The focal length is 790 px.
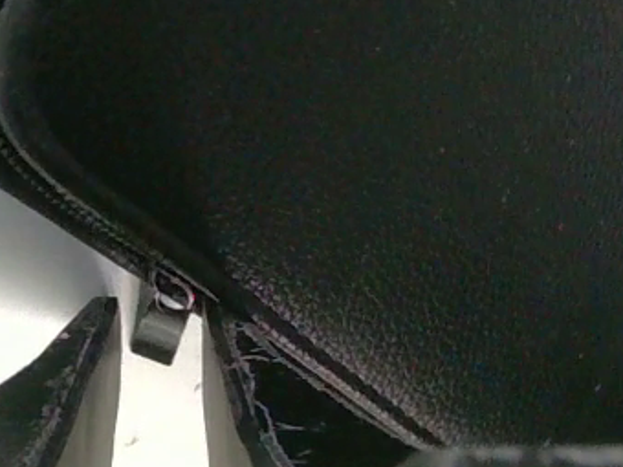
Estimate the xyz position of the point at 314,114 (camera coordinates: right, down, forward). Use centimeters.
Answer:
(0.0, -2.1, 13.8)

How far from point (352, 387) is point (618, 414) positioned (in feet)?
0.301

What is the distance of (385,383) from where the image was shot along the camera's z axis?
167mm

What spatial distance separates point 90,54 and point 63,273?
45 millimetres

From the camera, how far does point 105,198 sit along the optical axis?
0.120 meters

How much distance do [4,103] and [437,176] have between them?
85mm

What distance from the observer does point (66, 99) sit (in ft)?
0.365

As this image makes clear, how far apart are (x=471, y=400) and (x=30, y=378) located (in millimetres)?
113

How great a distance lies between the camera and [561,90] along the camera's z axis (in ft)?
0.569

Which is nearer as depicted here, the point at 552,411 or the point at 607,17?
the point at 607,17

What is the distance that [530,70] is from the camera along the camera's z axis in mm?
166

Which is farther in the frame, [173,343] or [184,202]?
[173,343]

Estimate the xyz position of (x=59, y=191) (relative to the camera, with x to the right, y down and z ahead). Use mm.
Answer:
(-40, -7, 120)

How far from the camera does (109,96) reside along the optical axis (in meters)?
0.115

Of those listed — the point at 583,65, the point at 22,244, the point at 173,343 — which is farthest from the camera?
the point at 583,65

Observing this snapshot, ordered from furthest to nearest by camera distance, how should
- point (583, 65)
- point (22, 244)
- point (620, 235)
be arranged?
point (620, 235)
point (583, 65)
point (22, 244)

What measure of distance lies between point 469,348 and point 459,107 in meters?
0.053

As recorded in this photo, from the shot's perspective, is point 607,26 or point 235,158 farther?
point 607,26

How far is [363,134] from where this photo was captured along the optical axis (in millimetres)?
145

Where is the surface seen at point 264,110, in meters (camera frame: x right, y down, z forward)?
(-0.008, -0.020, 0.132)

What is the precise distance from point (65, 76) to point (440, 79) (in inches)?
2.87

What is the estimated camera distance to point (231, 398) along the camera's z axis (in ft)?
0.306

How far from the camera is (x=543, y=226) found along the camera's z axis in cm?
18.2
